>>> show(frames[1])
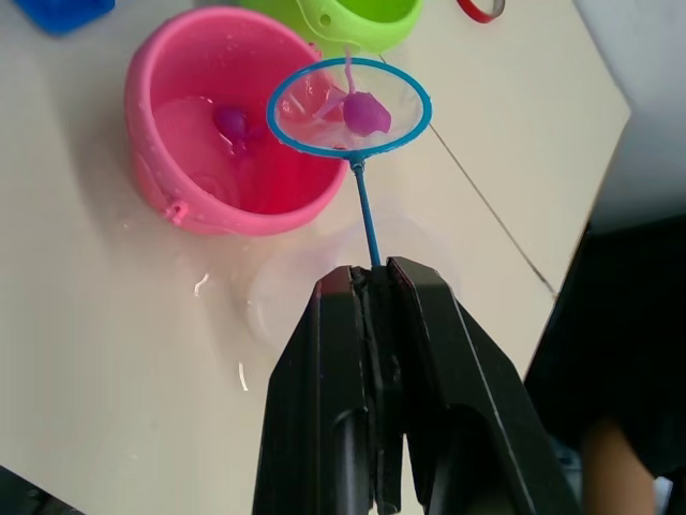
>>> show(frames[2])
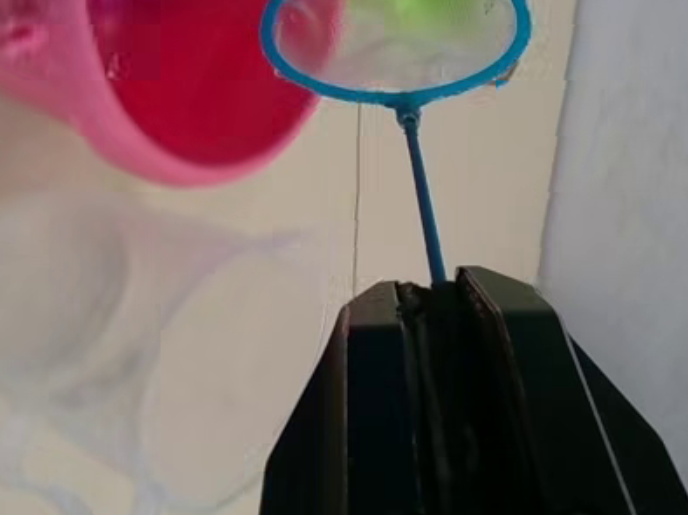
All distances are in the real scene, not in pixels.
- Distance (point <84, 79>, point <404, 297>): 14 cm
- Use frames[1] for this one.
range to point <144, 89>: 19 cm
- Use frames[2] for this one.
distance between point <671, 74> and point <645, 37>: 5 cm
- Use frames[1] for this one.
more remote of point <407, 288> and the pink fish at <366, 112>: the pink fish at <366, 112>
